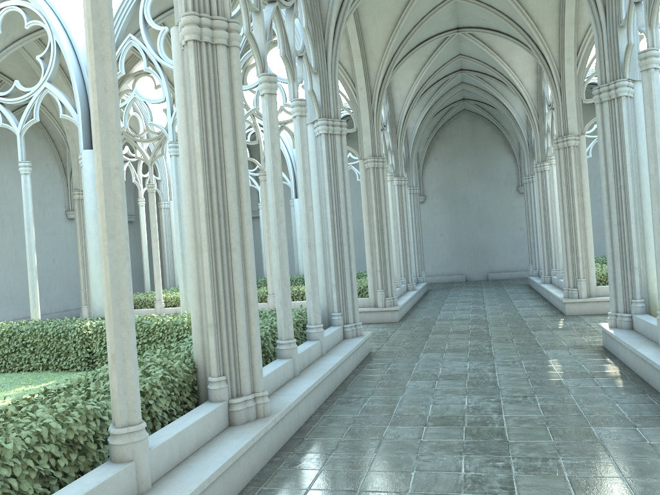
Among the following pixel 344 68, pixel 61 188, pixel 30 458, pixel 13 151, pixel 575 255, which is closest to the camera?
pixel 30 458

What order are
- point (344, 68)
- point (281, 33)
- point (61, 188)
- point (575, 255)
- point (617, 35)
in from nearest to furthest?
point (281, 33) → point (617, 35) → point (575, 255) → point (344, 68) → point (61, 188)

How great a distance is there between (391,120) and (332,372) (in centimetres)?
1237

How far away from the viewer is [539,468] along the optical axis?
14.9ft

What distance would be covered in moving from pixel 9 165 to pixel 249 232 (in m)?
17.3

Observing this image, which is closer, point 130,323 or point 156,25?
point 130,323

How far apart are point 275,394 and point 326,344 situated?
242 centimetres

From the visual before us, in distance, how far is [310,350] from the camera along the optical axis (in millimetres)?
7677

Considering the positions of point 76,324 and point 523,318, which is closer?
point 76,324

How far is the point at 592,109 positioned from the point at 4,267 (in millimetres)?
23768

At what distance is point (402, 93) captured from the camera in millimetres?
18012

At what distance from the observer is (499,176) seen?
2573cm

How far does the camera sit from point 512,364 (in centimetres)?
836

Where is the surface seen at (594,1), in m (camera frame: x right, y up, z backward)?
(4.07, 3.78, -8.78)

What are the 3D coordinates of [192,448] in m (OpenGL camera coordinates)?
(-1.07, -1.57, -4.45)

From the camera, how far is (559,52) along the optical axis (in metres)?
12.9

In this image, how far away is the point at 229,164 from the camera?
5251mm

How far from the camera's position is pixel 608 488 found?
13.5ft

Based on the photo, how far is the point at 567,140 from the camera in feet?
42.7

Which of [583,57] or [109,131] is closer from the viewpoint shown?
[109,131]

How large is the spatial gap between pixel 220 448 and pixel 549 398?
12.7 feet

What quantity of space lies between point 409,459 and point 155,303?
1226cm

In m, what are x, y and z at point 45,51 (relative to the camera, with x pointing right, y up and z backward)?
(-5.56, 3.82, -11.17)
